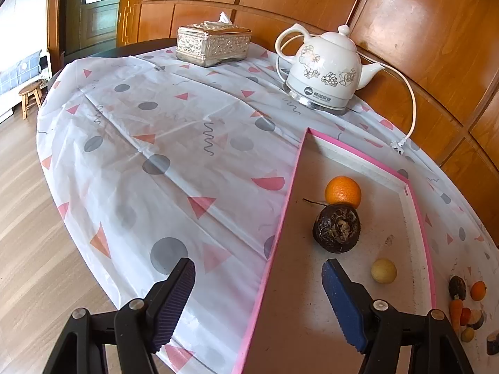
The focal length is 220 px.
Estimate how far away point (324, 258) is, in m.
0.182
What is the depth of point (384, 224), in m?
0.234
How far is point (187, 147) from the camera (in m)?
0.228
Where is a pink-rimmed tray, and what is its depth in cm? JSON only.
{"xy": [297, 361], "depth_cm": 12.3}
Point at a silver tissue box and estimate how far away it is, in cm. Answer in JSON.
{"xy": [206, 44], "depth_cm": 36.6}
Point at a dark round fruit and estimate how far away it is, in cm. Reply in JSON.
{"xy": [336, 230], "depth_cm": 17.5}
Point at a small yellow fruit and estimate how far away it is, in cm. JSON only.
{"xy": [382, 271], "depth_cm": 16.9}
